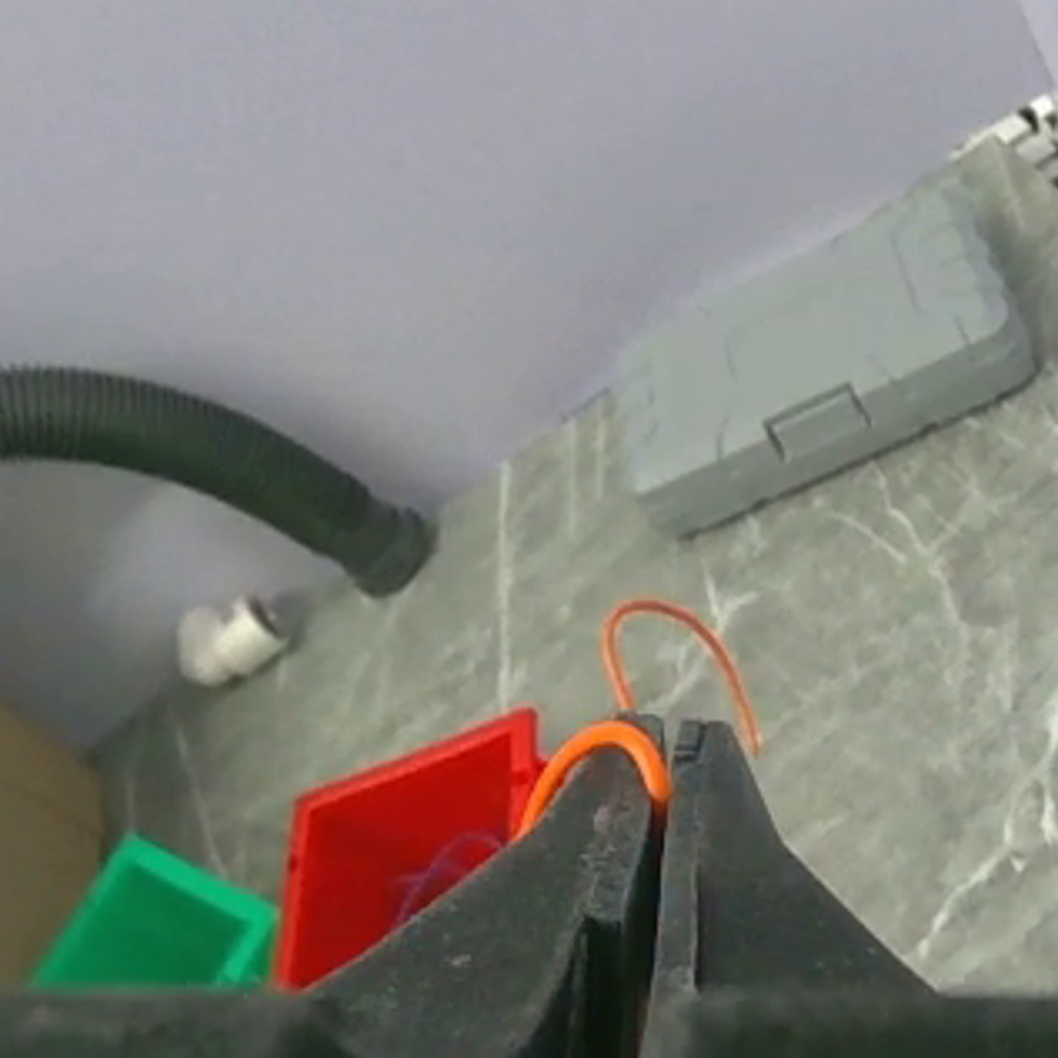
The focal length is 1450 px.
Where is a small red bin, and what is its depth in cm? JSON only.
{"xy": [398, 826], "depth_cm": 61.7}
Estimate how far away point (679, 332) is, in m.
0.737
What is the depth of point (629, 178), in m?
0.749
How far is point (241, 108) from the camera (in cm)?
66.5
